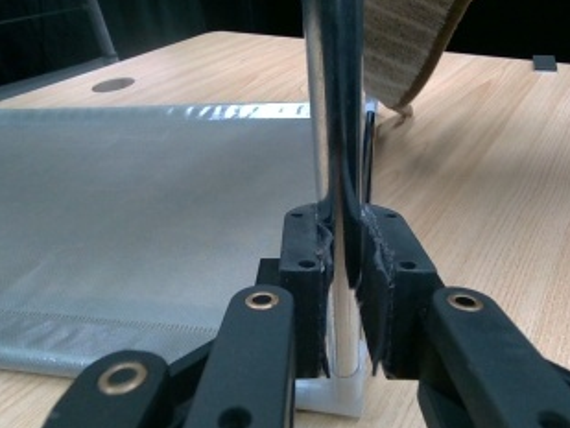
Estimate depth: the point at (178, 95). 43.5 cm
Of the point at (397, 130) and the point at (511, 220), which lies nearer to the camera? the point at (511, 220)
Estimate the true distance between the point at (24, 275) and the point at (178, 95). 26.9 cm
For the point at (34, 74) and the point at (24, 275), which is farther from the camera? the point at (34, 74)
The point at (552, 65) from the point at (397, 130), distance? 22.0 cm
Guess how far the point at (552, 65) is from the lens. 39.9 cm
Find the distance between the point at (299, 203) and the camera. 24.9 cm
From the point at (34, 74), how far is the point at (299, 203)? 177.2 cm
